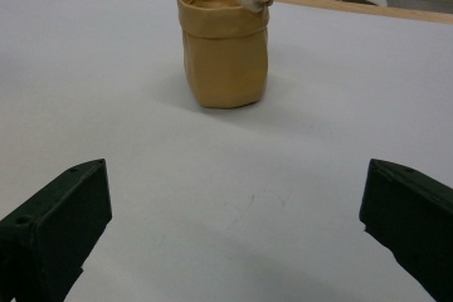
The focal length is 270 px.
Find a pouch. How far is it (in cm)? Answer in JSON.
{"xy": [224, 53], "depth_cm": 19.1}
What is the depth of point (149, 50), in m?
0.30
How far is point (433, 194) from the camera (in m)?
0.07
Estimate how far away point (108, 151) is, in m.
0.20
